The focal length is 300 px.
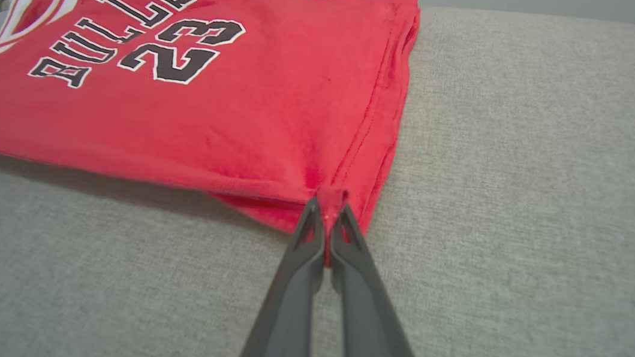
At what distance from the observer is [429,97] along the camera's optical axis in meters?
0.19

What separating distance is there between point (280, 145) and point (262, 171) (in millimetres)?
18

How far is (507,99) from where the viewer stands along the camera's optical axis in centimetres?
18.1

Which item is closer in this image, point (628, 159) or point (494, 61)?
point (628, 159)

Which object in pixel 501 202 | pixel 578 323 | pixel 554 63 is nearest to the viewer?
pixel 578 323

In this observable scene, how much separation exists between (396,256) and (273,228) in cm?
5.7

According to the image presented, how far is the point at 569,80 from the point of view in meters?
0.19

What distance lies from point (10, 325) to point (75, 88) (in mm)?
149

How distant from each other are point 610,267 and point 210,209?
0.18 metres

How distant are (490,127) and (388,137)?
6.3cm

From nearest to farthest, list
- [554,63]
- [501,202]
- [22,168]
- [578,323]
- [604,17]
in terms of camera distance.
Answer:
[578,323] → [501,202] → [22,168] → [554,63] → [604,17]

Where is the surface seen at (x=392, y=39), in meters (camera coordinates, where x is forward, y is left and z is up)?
(0.203, -0.052, 0.096)

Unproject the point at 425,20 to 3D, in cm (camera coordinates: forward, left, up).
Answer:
(26.2, -9.6, 14.1)

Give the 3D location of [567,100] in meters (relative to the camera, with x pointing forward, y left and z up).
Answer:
(0.178, -0.154, 0.048)

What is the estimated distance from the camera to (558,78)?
192mm

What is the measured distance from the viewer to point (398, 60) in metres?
0.19

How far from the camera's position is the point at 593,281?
0.377ft

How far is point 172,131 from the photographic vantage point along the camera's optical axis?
0.545ft

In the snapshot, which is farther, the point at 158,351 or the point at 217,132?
the point at 217,132

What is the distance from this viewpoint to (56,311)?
128 millimetres

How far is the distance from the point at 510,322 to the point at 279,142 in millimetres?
128

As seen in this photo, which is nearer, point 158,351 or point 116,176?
point 158,351

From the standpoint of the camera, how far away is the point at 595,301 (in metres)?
0.11
